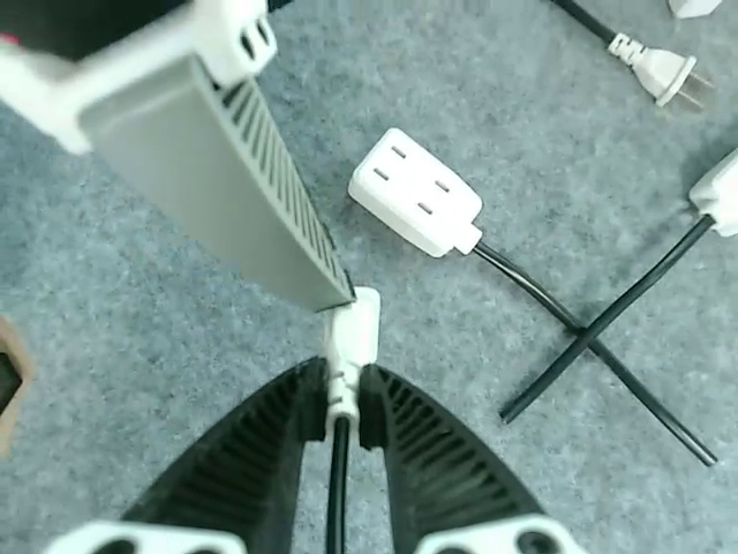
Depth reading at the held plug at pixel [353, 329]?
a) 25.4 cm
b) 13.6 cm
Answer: b
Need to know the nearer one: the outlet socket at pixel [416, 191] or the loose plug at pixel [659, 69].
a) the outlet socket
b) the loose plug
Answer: a
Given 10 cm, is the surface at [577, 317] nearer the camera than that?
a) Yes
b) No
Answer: b
